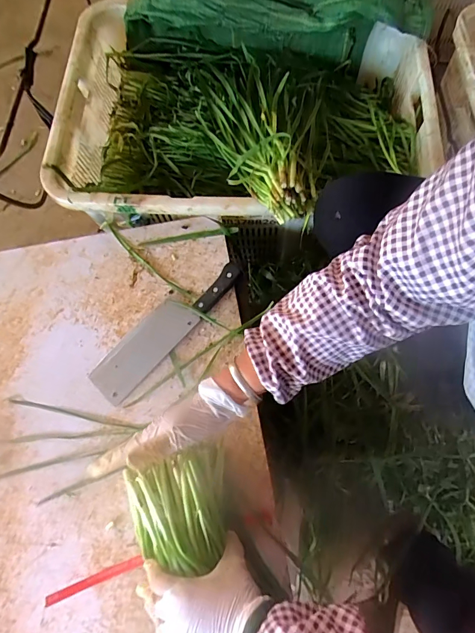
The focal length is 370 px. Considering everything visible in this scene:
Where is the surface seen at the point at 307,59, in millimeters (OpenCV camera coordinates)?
(146, -532, 723)

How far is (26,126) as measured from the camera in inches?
39.94

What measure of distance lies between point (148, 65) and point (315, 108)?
1.240ft

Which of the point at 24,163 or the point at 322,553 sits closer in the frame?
the point at 322,553

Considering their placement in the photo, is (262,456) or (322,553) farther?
(322,553)

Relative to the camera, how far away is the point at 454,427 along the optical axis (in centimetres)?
68.6

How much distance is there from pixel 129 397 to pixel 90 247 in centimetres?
25.4

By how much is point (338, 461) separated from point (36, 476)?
47.7 cm

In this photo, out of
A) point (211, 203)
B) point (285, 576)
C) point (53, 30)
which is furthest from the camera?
point (53, 30)

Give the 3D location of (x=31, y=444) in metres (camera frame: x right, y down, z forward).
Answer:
(-0.285, 0.176, 0.549)

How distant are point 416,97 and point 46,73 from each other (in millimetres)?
1026

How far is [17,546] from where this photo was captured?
522 millimetres

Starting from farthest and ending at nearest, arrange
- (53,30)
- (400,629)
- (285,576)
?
1. (53,30)
2. (400,629)
3. (285,576)

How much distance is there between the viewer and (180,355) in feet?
1.860

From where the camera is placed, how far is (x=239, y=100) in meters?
0.639

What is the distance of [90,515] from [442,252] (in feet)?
1.752

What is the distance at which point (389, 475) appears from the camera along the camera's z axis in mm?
654

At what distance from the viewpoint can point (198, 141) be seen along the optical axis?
2.098ft

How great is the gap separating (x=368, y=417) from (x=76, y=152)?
0.698 meters

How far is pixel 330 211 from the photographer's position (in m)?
0.608

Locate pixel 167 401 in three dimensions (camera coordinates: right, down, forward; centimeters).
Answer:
(-10.0, 12.2, 55.3)

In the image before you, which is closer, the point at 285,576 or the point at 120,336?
the point at 285,576

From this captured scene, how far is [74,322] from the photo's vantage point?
23.26 inches
